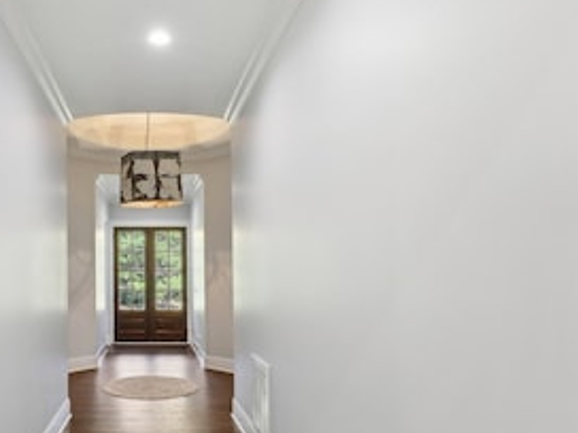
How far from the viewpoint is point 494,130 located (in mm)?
1227

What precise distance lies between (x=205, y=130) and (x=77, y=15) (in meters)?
2.10

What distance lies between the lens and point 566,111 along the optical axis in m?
1.05

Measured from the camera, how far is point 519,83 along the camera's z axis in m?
1.16

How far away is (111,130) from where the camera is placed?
14.0ft

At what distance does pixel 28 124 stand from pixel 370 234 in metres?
2.09

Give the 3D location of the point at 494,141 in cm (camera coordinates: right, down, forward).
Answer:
(39, -15, 123)

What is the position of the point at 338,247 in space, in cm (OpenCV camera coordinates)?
(15, 12, 202)

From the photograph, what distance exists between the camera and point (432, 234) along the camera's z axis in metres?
1.44

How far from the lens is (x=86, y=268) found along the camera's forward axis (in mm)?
5915

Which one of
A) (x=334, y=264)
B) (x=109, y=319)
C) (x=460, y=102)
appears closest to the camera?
(x=460, y=102)

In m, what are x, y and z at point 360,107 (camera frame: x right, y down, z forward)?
(0.20, -0.36, 1.87)

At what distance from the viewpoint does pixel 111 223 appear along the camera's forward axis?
8067 millimetres

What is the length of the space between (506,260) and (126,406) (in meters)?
3.92

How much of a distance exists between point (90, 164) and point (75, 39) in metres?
3.46

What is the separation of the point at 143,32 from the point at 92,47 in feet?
1.18

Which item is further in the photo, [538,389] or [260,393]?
[260,393]

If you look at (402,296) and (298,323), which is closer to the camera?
(402,296)

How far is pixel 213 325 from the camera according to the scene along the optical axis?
6.26 meters

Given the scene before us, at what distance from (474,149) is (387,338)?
64 centimetres

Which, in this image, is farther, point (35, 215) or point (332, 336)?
point (35, 215)

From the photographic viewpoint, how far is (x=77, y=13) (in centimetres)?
247

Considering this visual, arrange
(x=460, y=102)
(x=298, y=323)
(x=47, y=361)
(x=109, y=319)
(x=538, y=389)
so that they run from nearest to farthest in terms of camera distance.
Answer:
(x=538, y=389), (x=460, y=102), (x=298, y=323), (x=47, y=361), (x=109, y=319)
